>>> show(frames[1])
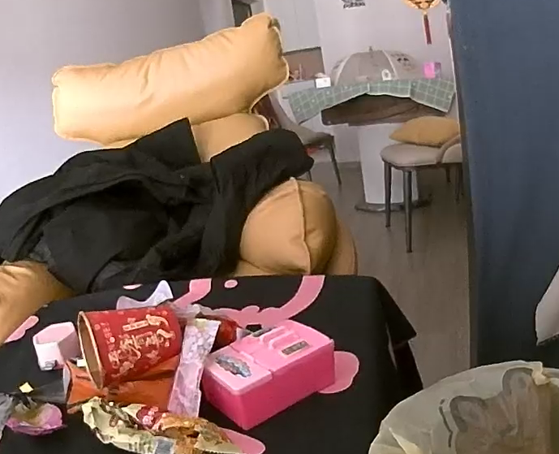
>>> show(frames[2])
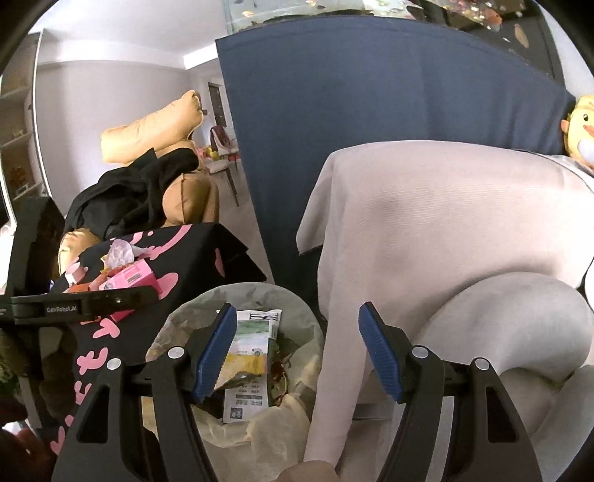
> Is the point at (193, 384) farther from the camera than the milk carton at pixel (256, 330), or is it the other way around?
The milk carton at pixel (256, 330).
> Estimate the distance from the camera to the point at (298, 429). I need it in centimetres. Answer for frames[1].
40cm.
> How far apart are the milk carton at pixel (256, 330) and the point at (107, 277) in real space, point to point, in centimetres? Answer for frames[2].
34cm.
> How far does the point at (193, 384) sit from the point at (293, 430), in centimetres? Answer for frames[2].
15cm.
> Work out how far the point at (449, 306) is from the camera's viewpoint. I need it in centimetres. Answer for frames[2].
17cm.
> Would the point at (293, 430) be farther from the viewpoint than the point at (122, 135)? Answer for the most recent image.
No.
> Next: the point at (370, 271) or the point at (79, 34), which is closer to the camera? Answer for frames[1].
The point at (370, 271).
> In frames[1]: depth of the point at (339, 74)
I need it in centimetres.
300cm.
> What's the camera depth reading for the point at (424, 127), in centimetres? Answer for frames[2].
33cm.
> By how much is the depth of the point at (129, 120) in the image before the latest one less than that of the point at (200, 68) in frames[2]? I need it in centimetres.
201cm.
